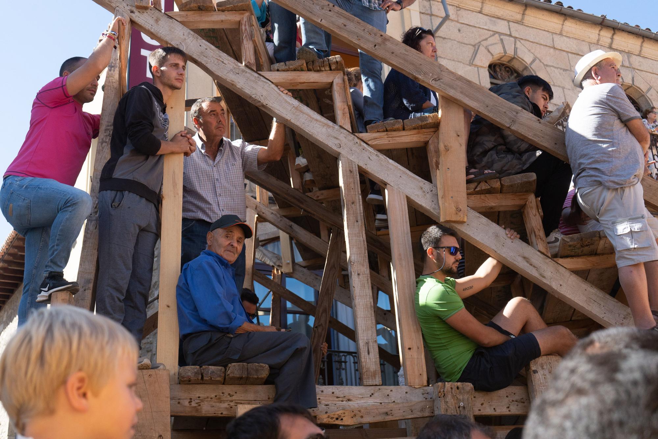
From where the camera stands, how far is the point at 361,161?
4.29m

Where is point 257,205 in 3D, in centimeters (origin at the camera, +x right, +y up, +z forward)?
(-77, 16, 692)

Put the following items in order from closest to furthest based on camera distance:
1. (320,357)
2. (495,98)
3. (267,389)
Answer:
(267,389) < (495,98) < (320,357)

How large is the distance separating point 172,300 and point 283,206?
11.3ft

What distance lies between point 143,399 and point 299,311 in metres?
6.17

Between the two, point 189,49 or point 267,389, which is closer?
point 267,389

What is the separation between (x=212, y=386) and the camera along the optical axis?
3363mm

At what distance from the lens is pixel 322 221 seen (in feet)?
20.3

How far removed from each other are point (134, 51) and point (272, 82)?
5.49 meters

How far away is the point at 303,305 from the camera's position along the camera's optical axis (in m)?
7.22

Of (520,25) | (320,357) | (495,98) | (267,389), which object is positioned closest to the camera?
(267,389)

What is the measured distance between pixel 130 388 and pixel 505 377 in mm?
2611

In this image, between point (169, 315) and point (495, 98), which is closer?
point (169, 315)

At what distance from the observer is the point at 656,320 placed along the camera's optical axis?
12.2 ft

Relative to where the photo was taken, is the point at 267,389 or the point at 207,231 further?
the point at 207,231

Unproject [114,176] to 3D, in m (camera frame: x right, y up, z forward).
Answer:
(-1.30, 0.26, 3.89)

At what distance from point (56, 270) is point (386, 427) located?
10.4 feet

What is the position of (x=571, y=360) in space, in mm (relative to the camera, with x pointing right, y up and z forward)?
(374, -218, 991)

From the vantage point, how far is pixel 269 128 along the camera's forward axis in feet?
19.5

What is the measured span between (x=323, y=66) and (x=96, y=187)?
188cm

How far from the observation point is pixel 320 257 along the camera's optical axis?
7809mm

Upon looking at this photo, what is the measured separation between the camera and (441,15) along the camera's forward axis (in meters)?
10.4

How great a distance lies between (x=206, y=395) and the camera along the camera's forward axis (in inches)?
132
